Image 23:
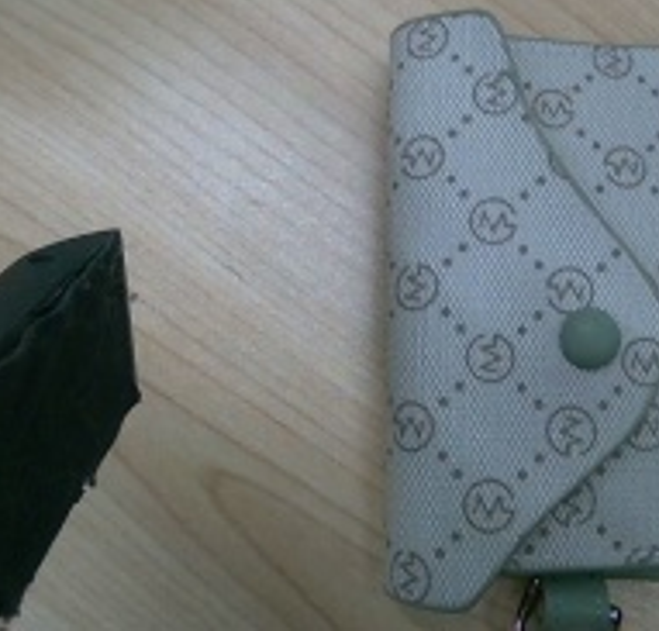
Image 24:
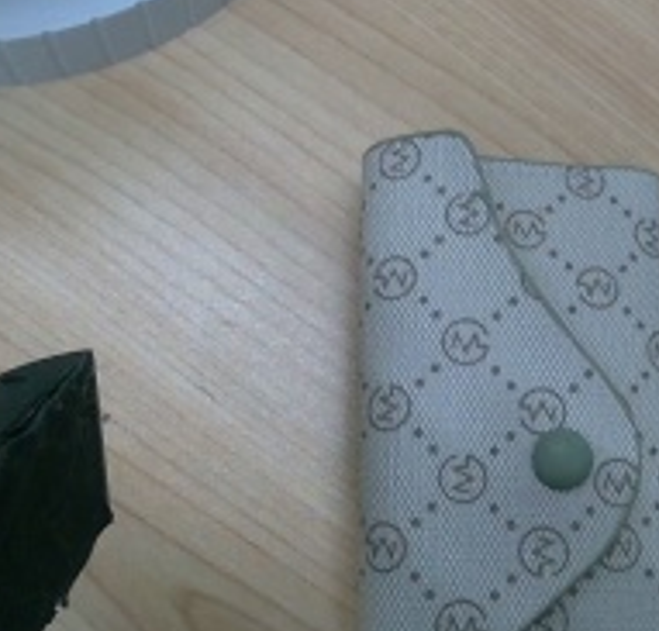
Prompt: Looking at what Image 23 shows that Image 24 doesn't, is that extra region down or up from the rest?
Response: Down.

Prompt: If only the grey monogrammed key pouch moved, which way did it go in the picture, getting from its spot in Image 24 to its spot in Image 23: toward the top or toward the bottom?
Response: Toward the top.

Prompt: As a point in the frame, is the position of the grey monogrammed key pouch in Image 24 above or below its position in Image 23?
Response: Below.

